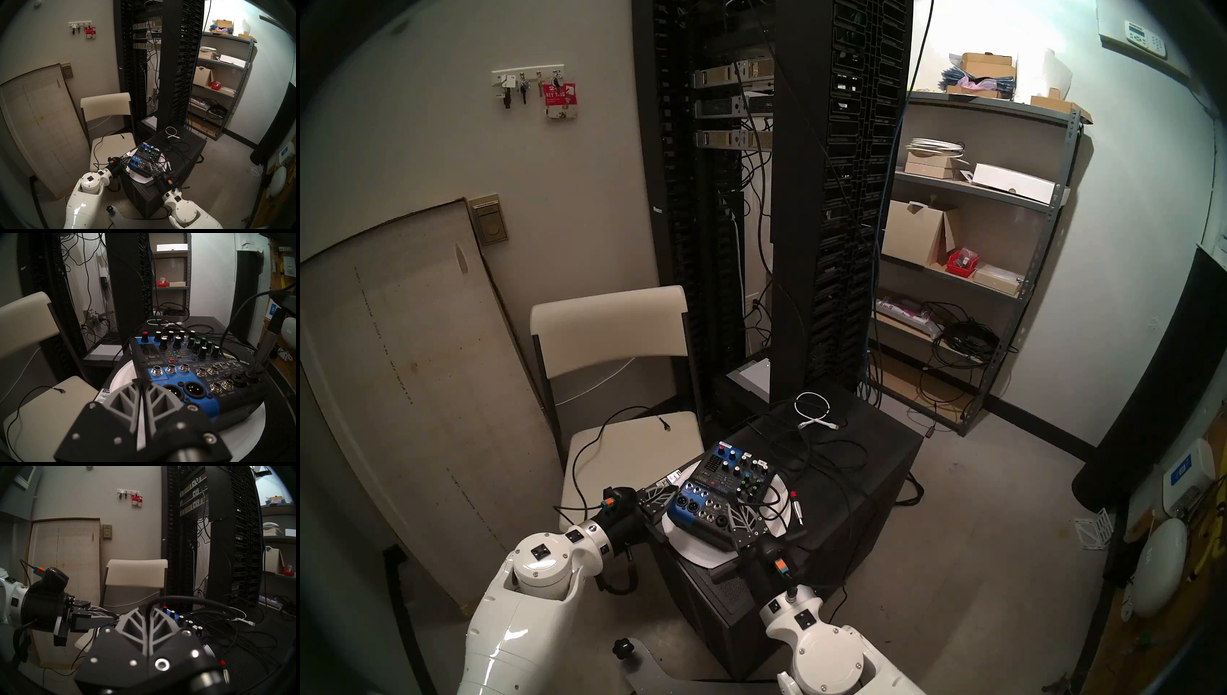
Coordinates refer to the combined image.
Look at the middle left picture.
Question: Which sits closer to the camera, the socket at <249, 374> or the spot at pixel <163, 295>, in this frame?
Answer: the socket at <249, 374>

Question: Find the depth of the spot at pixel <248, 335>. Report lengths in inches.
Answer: 60.3 inches

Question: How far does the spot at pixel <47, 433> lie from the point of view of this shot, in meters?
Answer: 0.327 meters

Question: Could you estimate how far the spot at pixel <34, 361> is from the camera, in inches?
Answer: 29.9 inches

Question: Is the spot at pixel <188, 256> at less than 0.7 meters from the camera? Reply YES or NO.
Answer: NO

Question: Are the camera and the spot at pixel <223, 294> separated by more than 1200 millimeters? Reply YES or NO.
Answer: YES

